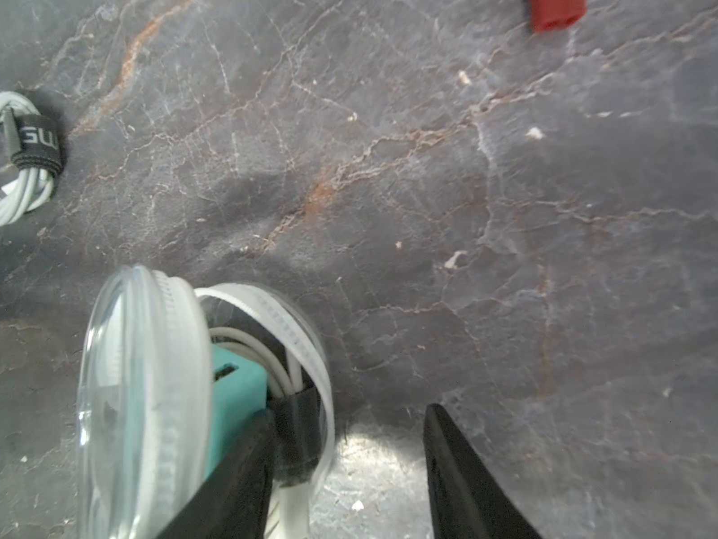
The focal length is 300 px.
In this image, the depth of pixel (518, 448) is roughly 0.107 meters.
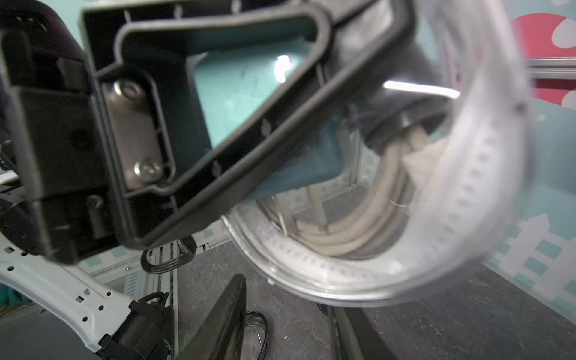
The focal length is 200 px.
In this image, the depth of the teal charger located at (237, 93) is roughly 0.055 meters.
